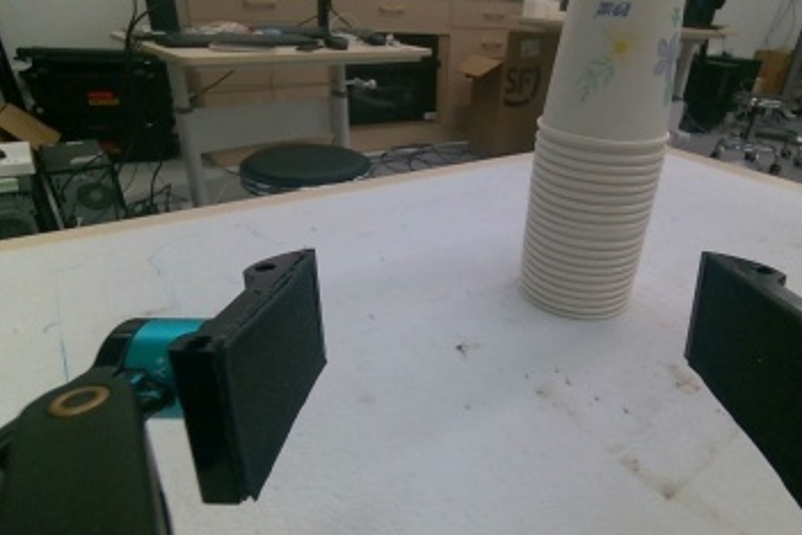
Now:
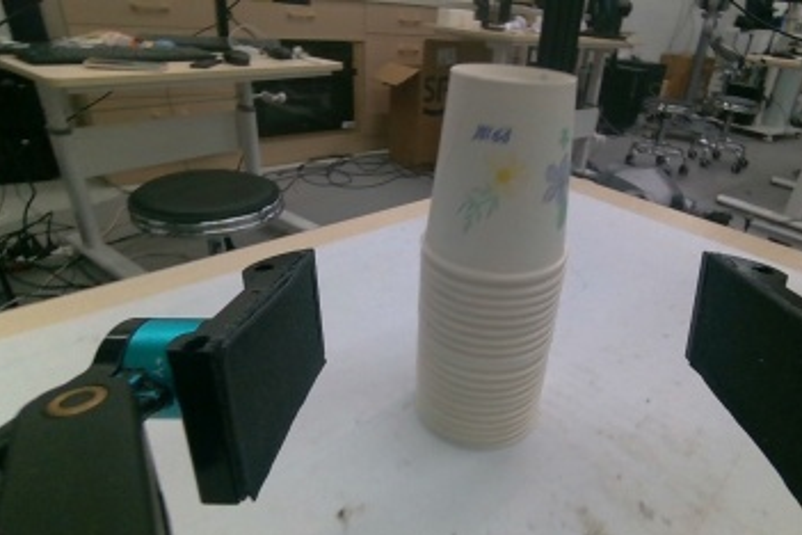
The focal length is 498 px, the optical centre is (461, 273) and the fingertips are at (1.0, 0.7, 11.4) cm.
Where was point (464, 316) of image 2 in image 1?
[575, 183]
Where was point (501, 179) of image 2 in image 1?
[618, 51]
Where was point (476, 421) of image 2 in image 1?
[576, 290]
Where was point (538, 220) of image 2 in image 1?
[647, 91]
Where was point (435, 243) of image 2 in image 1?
[552, 118]
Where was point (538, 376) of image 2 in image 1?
[636, 252]
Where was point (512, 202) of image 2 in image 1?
[626, 72]
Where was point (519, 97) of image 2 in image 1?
out of view
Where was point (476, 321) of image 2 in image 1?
[585, 187]
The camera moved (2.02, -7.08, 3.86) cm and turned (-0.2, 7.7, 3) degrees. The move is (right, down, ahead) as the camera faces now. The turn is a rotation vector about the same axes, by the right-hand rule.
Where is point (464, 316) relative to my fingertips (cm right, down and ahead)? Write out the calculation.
Match in image 1: (575, 183)
Lens distortion: small
With the camera's turn undone = (575, 183) rotated by (0.2, -7.7, -3) degrees = (502, 179)
Shift in y = 179 - 316 = -137 px
Pixels from centre = 179 - 273 = -94 px
Depth = (focal length * move down - pixels from centre * move ahead) / shift = (498 * (-7.08) - (-94) * 3.86) / (-137) = (-3525.84 - (-362.84)) / (-137) = -3163 / (-137) = 23.1 cm
Right of the camera = (x - centre x) * depth / focal length = (464 - 461) * 23.1 / 498 = 0.1 cm
Down from the camera = (y - centre y) * depth / focal length = (316 - 273) * 23.1 / 498 = 2.0 cm
From the fingertips = (right, down, depth) - fingertips = (0.1, 2.0, 23.1) - (1.0, 0.7, 11.4) = (-0.9, 1.3, 11.7) cm
Between the fingers? no
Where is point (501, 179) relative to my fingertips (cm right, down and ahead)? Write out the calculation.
Match in image 1: (618, 51)
Lens distortion: small
With the camera's turn undone = (618, 51) rotated by (0.2, -7.7, -3) degrees = (536, 50)
Shift in y = 50 - 179 = -129 px
Pixels from centre = 50 - 273 = -223 px
Depth = (focal length * move down - pixels from centre * move ahead) / shift = (498 * (-7.08) - (-223) * 3.86) / (-129) = (-3525.84 - (-860.78)) / (-129) = -2665.06 / (-129) = 20.7 cm
Right of the camera = (x - centre x) * depth / focal length = (501 - 461) * 20.7 / 498 = 1.7 cm
Down from the camera = (y - centre y) * depth / focal length = (179 - 273) * 20.7 / 498 = -3.9 cm
From the fingertips = (right, down, depth) - fingertips = (1.7, -3.9, 20.7) - (1.0, 0.7, 11.4) = (0.7, -4.6, 9.3) cm
Between the fingers? no
